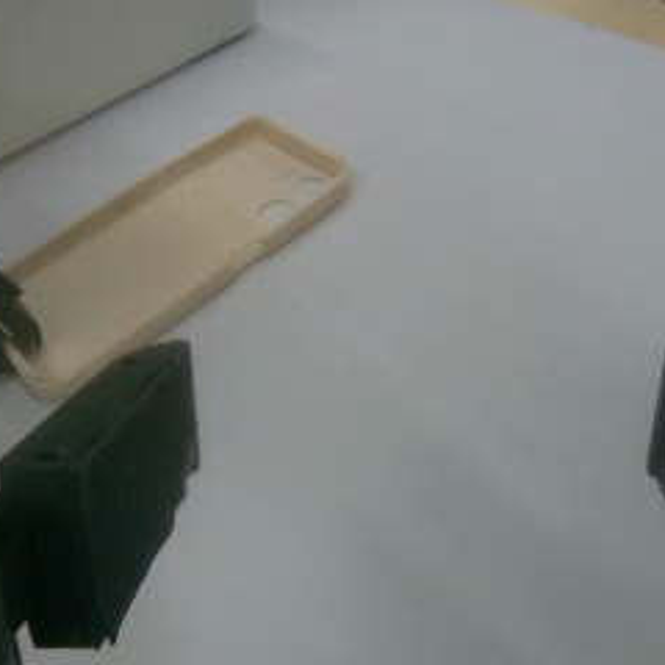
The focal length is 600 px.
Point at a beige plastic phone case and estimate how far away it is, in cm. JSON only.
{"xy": [137, 264], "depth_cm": 27.2}
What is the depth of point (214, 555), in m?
0.19
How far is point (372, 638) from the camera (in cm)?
17.0
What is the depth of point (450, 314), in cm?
23.8
